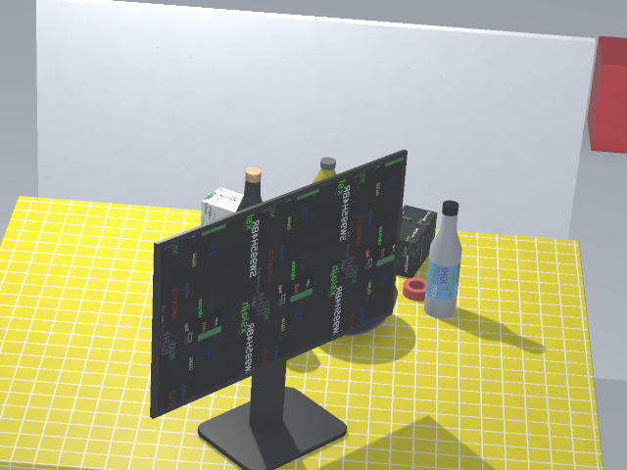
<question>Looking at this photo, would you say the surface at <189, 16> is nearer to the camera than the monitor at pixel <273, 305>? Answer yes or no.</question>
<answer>No</answer>
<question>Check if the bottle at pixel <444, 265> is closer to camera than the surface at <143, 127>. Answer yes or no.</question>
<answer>Yes</answer>
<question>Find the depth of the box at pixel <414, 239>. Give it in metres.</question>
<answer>3.94 m</answer>
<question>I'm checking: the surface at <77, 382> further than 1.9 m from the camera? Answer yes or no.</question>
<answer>Yes</answer>
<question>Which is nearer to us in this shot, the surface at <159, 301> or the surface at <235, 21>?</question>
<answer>The surface at <159, 301></answer>
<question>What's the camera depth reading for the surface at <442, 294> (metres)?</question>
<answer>3.83 m</answer>
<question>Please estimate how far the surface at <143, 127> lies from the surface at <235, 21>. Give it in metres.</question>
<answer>0.33 m</answer>
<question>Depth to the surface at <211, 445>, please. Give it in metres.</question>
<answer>3.46 m</answer>
